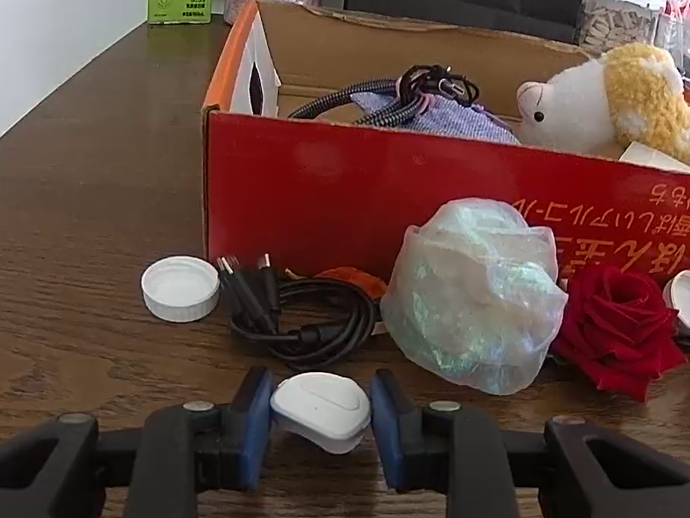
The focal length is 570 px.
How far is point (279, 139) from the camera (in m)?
0.194
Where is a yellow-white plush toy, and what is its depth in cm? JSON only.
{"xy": [627, 94], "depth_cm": 30.8}
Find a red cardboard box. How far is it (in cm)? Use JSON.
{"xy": [317, 194], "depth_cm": 20.8}
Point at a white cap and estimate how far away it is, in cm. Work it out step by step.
Position in the image: (177, 286)
Edges: (142, 289), (218, 289)
Apparent size = 218 - 142 = 76 px
Actual size ≈ 2.9 cm
Depth = focal length · actual size / apparent size = 570 · 2.9 / 76 = 21.8 cm
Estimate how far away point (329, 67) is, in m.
0.407
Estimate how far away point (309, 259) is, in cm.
22.6
